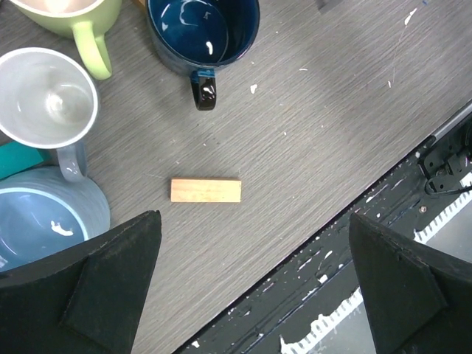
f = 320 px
**Question:** If the photo were cut vertically halfway between the navy cup located at (203, 29) and the teal block located at (12, 158), would the teal block located at (12, 158) be on the right or left piece? Return JSON.
**Answer:** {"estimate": "left"}

**Question:** If this image were rotated 180 degrees, which side of the gripper would the teal block located at (12, 158) be on, right or left? Return JSON.
**Answer:** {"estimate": "right"}

**Question:** If a laser dot intended for the navy cup located at (203, 29) fell on the white cup located at (41, 97), would the dot be off to the left or right of where it should be? Return JSON.
**Answer:** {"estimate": "left"}

